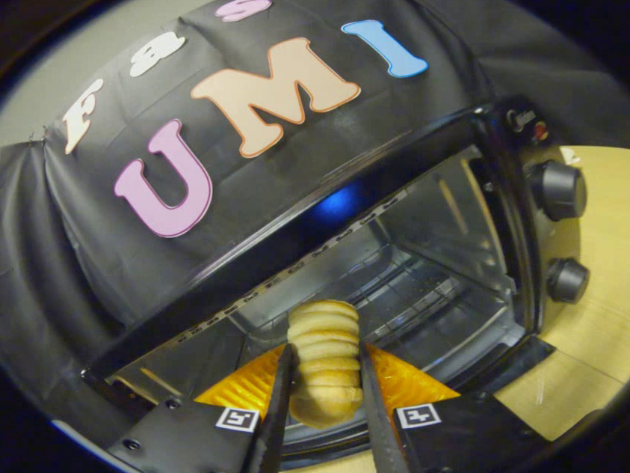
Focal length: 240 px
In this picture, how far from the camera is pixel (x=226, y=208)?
About 56.4 centimetres
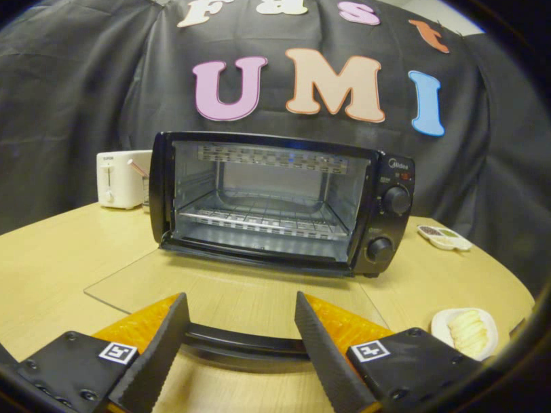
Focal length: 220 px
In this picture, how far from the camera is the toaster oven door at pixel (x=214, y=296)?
About 23.8 centimetres
